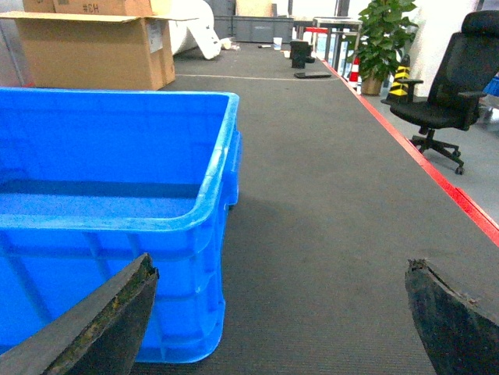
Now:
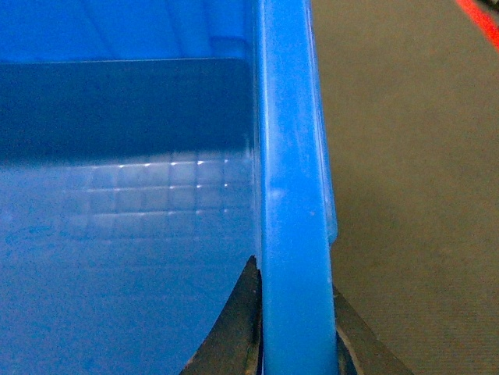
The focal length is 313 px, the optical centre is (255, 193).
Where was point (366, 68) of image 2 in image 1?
[312, 161]
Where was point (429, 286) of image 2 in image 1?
[335, 278]
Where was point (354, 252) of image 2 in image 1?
[281, 256]
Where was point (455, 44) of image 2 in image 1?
[378, 153]
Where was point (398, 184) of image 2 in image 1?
[322, 222]
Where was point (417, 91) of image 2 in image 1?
[346, 175]
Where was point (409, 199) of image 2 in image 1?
[329, 230]
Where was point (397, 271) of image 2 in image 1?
[312, 269]
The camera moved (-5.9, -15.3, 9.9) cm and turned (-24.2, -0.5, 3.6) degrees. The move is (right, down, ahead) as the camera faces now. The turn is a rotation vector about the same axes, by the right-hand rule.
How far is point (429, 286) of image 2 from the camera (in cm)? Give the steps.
Same point in image 1: (335, 278)
Lens distortion: small
Without the rotation = (335, 278) rotated by (24.2, 0.5, -3.6) degrees = (337, 138)
Shift in y = 138 - 286 = -148 px
Pixels from centre = 138 - 193 = -55 px
Depth = (focal length * move down - pixels from centre * move ahead) / shift = (313 * (-15.3) - (-55) * 9.9) / (-148) = (-4788.9 - (-544.5)) / (-148) = -4244.4 / (-148) = 28.7 cm
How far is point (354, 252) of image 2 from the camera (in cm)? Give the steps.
Same point in image 1: (281, 256)
Lens distortion: small
Without the rotation = (281, 256) rotated by (24.2, 0.5, -3.6) degrees = (284, 120)
Shift in y = 120 - 252 = -132 px
Pixels from centre = 120 - 193 = -73 px
Depth = (focal length * move down - pixels from centre * move ahead) / shift = (313 * (-15.3) - (-73) * 9.9) / (-132) = (-4788.9 - (-722.7)) / (-132) = -4066.2 / (-132) = 30.8 cm
